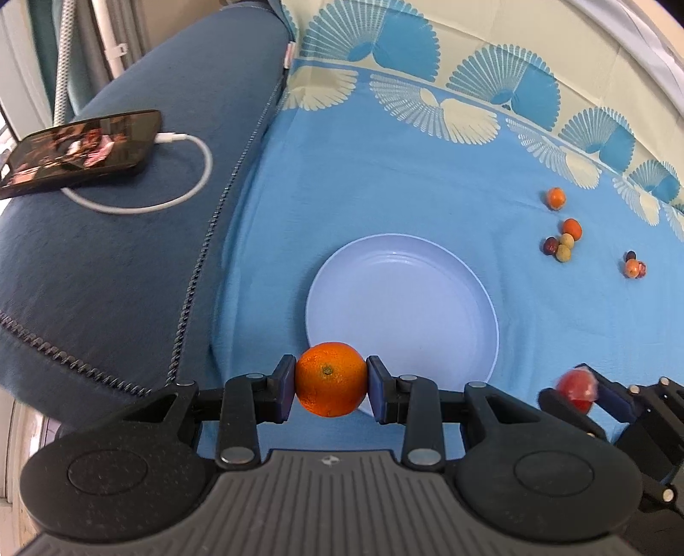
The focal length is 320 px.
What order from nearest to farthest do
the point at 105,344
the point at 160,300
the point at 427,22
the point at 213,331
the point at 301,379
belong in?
the point at 301,379 → the point at 105,344 → the point at 160,300 → the point at 213,331 → the point at 427,22

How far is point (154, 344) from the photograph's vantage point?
0.670 ft

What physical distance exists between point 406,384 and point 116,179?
22.6cm

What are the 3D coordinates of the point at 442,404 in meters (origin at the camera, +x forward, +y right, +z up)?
(0.093, 0.035, -0.038)

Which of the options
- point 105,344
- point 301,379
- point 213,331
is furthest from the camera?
point 213,331

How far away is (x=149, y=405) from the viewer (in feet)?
0.250

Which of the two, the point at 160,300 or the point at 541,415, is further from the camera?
the point at 160,300

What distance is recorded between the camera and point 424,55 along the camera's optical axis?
47.0 centimetres

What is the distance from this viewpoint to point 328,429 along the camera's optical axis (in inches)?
10.33

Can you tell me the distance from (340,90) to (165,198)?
1.480 feet

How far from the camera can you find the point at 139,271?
19.2 centimetres

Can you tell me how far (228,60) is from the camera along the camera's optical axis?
1.027 feet

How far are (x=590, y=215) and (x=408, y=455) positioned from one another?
636mm

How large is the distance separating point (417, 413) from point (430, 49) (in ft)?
2.078

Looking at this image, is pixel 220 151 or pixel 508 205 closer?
pixel 220 151

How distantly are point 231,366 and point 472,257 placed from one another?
1.001ft

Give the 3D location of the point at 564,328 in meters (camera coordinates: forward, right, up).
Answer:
(0.335, 0.305, -0.056)

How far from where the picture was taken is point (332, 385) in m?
0.130

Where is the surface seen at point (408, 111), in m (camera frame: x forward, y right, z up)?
(0.507, 0.137, 0.318)

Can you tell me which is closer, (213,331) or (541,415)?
(541,415)

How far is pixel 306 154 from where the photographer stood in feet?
1.390

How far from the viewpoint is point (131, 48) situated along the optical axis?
53.5 centimetres

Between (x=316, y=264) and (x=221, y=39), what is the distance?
13.71 inches
